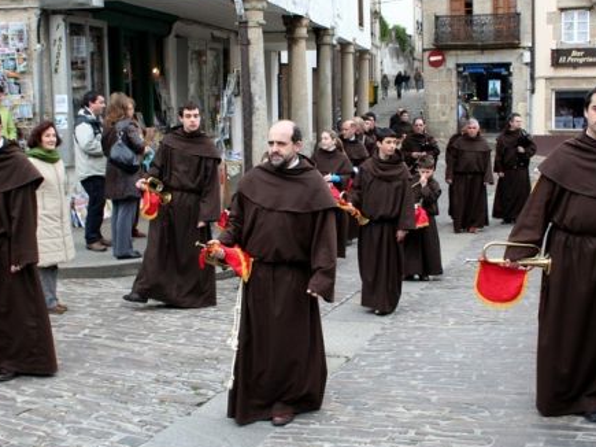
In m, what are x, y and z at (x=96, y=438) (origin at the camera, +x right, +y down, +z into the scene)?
(-1.21, 1.29, 5.64)

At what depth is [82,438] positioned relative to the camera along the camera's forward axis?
5627 mm

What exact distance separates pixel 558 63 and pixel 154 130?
22.4 metres

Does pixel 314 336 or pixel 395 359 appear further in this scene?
pixel 395 359

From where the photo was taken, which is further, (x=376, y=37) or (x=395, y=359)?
(x=376, y=37)

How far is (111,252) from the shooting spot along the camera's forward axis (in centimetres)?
1156

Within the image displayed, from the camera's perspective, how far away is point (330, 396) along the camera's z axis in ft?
21.1

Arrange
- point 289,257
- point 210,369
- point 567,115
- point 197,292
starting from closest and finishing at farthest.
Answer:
point 289,257
point 210,369
point 197,292
point 567,115

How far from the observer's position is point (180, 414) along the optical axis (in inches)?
240

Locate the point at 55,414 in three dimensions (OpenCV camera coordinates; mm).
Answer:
(-1558, 1227, 6034)

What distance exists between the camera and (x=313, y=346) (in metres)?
6.02

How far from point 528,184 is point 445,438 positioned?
11.9m

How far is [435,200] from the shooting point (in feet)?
35.6

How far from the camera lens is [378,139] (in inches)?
391

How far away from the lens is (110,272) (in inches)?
430

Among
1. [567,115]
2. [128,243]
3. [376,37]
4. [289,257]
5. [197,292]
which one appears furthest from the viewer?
[376,37]

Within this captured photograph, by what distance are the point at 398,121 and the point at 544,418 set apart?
33.7 feet

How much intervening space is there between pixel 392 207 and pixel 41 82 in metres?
6.56

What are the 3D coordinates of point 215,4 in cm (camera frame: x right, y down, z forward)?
(-146, -388, 1652)

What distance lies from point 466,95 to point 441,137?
1.94m

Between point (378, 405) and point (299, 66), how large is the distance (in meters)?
12.2

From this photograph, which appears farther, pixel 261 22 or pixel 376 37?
pixel 376 37

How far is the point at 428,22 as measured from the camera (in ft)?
117
